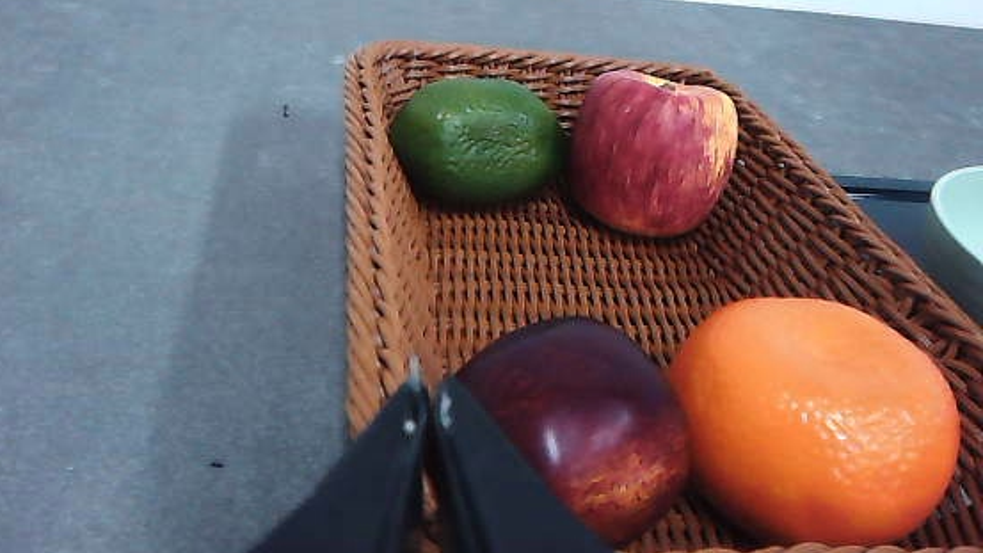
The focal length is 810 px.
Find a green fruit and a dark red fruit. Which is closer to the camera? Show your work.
Green fruit: at (477, 137), depth ≈ 34.8 cm
Dark red fruit: at (589, 422), depth ≈ 19.7 cm
Compare the depths: 19.7 < 34.8
Closer to the camera: dark red fruit
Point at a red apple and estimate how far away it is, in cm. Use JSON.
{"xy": [653, 152], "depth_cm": 33.6}
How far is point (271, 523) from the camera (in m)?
0.241
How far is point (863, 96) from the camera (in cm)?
60.3
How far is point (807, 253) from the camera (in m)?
0.319
